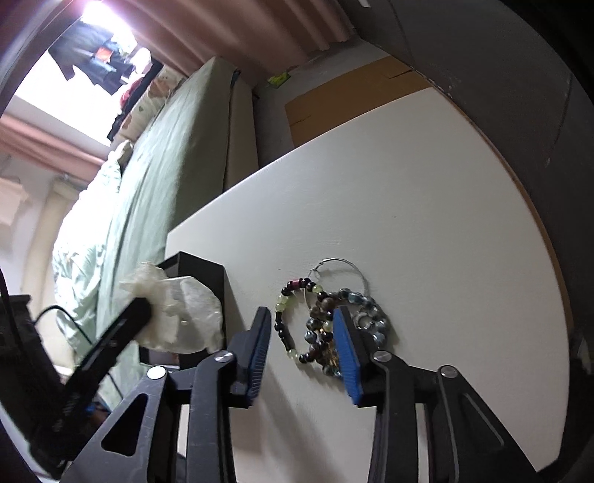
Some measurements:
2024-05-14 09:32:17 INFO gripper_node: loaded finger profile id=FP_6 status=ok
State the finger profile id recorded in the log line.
FP_6
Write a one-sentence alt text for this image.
A black robotic gripper reaches over beaded bracelets on a white table, with a bed and curtains in the background.
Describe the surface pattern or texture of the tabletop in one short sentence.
The tabletop is plain and smooth, with no obvious pattern.
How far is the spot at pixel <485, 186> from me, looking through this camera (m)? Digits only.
0.120
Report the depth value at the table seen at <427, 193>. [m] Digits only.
0.146
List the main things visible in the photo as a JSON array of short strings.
["table", "beaded bracelets", "black box", "crumpled white material", "gripper jaws", "bed", "curtains", "window", "cardboard", "black cable"]
